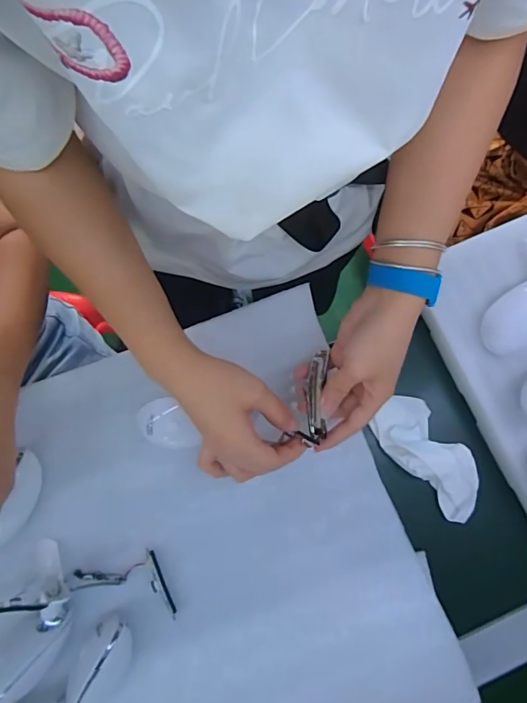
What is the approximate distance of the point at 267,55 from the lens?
20.4 centimetres

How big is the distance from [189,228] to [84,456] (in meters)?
0.240

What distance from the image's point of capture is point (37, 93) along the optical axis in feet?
0.862

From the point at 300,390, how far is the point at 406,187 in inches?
7.50

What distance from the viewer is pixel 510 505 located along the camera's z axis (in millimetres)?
473

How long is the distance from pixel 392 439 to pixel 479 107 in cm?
29.2

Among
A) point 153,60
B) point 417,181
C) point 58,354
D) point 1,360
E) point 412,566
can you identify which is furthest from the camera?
point 58,354

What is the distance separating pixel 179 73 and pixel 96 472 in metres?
0.376

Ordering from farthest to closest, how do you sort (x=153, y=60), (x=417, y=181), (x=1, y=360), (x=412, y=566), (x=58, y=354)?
(x=58, y=354) > (x=412, y=566) > (x=1, y=360) > (x=417, y=181) > (x=153, y=60)

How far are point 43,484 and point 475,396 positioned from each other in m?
0.414

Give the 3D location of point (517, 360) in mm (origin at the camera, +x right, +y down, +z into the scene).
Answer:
(248, 7, 455)

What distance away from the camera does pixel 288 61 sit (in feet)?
0.694

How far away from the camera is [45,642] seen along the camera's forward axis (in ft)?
1.335

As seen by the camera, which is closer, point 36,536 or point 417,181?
point 417,181

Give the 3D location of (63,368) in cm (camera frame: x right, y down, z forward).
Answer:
(-26.6, 2.0, 62.4)

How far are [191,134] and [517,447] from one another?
15.50 inches

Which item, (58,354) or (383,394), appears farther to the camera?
(58,354)

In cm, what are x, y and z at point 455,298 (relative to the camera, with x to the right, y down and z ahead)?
(19.7, -5.6, 47.3)

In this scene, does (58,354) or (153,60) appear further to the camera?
(58,354)

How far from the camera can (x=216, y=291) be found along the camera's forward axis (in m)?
0.999

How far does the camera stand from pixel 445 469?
1.437 feet

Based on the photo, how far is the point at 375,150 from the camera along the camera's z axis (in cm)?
24.4

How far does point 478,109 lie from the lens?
30.9cm
